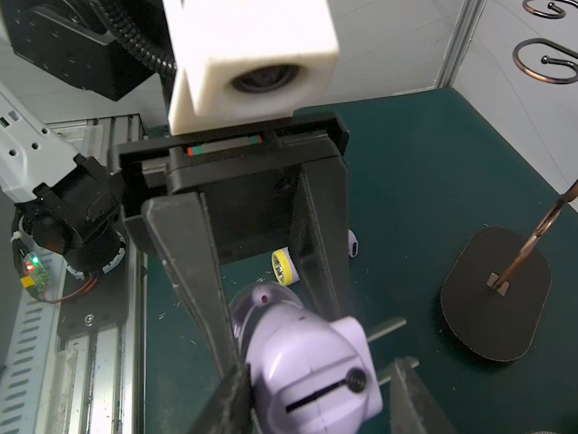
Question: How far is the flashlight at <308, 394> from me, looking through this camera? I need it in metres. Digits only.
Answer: 0.10

